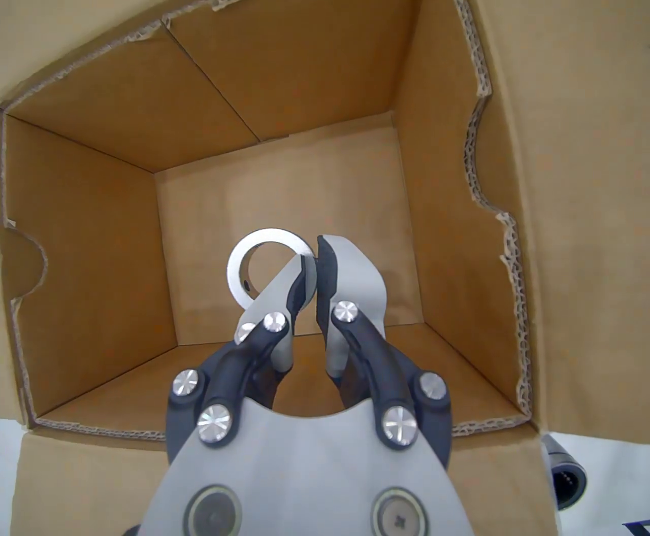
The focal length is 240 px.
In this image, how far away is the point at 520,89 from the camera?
8.7cm

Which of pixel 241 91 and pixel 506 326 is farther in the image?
pixel 241 91

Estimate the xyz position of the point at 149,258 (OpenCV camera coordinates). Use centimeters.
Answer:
(-19.1, 0.5, 27.0)

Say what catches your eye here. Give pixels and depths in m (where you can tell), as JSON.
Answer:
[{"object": "metal ring", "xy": [234, 271]}, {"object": "box", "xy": [101, 229], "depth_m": 0.220}]

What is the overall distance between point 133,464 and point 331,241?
0.17 metres

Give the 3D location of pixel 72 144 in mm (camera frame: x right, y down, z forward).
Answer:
(-219, -98, 201)

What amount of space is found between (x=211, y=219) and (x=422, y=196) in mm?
225

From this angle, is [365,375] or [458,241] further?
[458,241]

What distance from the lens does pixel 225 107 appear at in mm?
206

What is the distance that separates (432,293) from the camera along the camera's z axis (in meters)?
0.20

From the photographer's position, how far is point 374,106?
0.764 ft

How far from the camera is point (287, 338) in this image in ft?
0.28

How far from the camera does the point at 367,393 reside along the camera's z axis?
6.8 cm

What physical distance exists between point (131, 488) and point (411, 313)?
24.5cm

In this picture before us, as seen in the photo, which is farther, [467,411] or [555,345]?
[467,411]

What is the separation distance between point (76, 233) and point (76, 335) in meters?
0.09

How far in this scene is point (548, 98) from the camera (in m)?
0.08

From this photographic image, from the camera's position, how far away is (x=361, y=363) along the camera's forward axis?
74 mm
